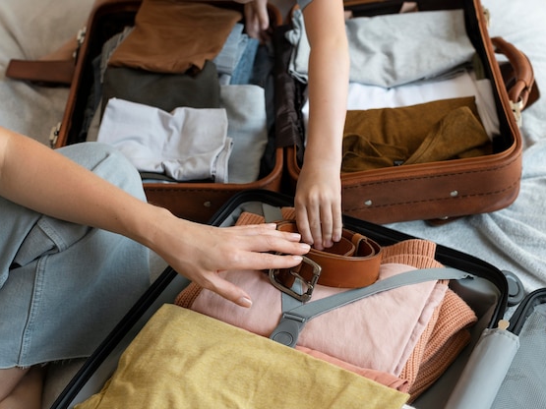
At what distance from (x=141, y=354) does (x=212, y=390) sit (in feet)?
0.37

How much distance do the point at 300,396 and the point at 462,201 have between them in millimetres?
552

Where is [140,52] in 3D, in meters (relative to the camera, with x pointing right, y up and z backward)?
(-0.28, 0.32, -1.27)

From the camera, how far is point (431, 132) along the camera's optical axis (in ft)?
3.66

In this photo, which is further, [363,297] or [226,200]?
[226,200]

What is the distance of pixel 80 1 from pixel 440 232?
1114 millimetres

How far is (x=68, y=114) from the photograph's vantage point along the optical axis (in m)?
1.24

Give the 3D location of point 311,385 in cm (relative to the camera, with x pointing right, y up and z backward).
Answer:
(4, -20, -66)

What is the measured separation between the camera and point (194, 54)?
125cm

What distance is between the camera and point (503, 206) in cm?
109

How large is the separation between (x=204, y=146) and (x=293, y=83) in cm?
26

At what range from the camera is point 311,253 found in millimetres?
784

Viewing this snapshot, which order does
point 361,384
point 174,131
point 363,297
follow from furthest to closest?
point 174,131
point 363,297
point 361,384

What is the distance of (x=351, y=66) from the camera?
1.28 m

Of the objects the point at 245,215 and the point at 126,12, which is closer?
the point at 245,215

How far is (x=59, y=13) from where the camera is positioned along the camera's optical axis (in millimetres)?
1566

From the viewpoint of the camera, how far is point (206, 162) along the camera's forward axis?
3.55 ft

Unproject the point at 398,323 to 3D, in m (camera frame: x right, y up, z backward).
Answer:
(0.16, -0.15, -0.75)

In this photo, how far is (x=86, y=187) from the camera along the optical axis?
2.56 ft

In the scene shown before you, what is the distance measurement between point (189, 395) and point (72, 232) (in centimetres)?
31

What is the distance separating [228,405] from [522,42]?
113cm

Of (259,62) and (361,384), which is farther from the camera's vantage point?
(259,62)

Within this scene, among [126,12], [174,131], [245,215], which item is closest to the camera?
[245,215]
